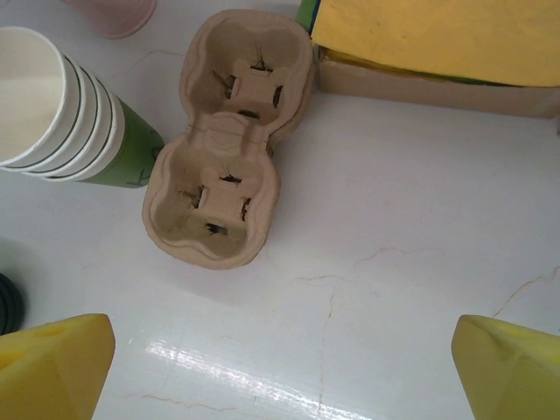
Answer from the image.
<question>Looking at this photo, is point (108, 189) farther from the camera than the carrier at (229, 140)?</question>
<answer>yes</answer>
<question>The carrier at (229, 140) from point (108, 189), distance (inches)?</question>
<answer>about 6.8 inches</answer>
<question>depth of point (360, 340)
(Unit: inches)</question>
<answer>about 12.0 inches</answer>
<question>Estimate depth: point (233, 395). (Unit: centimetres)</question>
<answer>about 31.8 centimetres</answer>
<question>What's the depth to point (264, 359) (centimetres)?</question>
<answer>about 31.7 centimetres</answer>
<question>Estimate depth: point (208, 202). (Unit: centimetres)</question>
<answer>about 31.5 centimetres</answer>
